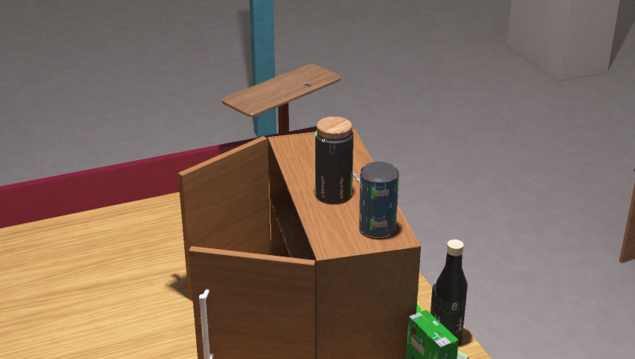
### Let me know the depth of the can located at <378, 200>. Measure in cm. No need to be exact. Write numbers in words.
One hundred sixty-five centimetres.

### whether the spot at <61, 247> is farther from the viewer than the bottle located at <451, 292>
Yes.

### What is the depth value of the jar located at <334, 159> (cm)? No need to be exact. Write numbers in words.
One hundred seventy-three centimetres.

### Guess how far the spot at <338, 321> is from the lens. Measure in cm. No need to be exact. Write numbers in words.
One hundred seventy-one centimetres.

